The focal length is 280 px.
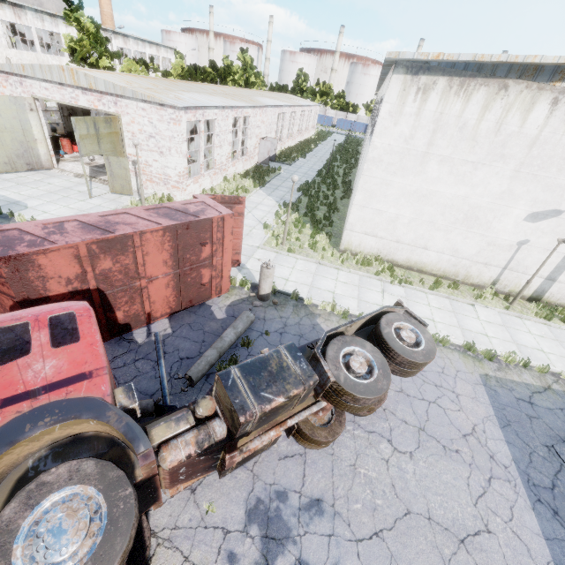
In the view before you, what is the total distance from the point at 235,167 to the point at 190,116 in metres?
7.82

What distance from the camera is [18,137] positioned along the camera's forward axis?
637 inches

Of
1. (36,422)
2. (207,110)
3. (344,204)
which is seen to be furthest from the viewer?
(344,204)

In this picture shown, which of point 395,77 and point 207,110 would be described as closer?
point 395,77

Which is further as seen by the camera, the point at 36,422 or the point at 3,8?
the point at 3,8

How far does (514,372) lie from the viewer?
941 cm

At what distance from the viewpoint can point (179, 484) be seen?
4.80 meters

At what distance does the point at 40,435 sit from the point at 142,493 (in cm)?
158

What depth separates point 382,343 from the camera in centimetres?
577

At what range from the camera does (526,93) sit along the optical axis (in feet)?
32.3

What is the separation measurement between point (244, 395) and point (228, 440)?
0.94m

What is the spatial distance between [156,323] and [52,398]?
544 cm

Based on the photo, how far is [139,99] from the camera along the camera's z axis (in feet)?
47.7

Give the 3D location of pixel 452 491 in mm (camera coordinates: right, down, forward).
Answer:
(3675, 4515, 6109)

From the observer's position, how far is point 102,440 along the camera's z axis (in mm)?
3652

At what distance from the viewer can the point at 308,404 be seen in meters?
5.67

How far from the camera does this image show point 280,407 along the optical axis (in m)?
4.22

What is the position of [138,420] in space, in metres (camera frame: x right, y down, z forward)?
(-3.23, 3.09, 6.32)

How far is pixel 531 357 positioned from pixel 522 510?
19.9 feet

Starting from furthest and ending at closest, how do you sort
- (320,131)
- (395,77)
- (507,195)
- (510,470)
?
(320,131) → (507,195) → (395,77) → (510,470)

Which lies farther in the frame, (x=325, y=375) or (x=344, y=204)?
(x=344, y=204)

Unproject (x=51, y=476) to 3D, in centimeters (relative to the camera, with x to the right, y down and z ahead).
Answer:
(-246, 206, 301)

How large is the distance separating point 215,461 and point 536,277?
50.7 feet
